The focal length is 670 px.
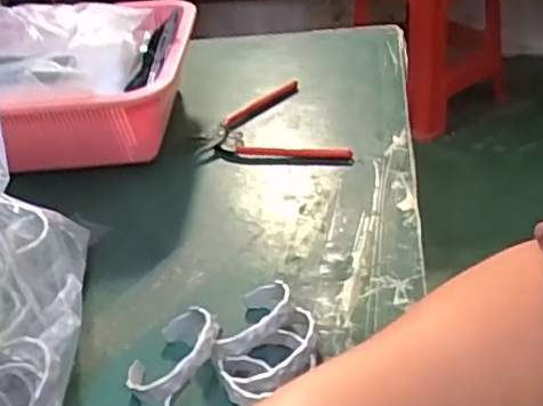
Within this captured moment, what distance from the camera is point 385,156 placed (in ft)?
1.846

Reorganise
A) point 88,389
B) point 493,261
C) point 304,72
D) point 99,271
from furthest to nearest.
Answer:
point 304,72 → point 99,271 → point 88,389 → point 493,261

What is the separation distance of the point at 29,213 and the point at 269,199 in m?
0.183

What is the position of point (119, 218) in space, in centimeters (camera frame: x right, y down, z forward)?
(-12.0, 1.2, 53.3)

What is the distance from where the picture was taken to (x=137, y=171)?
0.585m

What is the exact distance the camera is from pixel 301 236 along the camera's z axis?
49.0 cm

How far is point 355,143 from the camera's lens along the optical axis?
1.917 feet

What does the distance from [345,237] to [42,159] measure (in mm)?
264

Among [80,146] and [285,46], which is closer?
[80,146]

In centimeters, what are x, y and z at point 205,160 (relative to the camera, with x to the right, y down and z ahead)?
(-5.7, -3.7, 58.9)

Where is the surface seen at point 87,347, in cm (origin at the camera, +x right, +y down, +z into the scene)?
(-11.6, 9.1, 41.9)

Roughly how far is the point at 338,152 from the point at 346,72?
176 mm

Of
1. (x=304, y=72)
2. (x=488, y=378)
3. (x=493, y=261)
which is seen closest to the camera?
(x=488, y=378)

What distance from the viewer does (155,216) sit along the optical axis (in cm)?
53.2

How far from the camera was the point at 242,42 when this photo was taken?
789 mm

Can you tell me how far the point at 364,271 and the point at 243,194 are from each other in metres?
0.136

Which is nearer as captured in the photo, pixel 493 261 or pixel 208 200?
pixel 493 261

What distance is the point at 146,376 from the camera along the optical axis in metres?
0.397

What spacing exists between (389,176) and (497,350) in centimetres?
26.1

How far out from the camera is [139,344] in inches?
16.39

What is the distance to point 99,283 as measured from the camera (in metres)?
0.468

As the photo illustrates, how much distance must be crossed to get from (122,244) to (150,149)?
9.9 cm

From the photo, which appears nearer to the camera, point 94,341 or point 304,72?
point 94,341
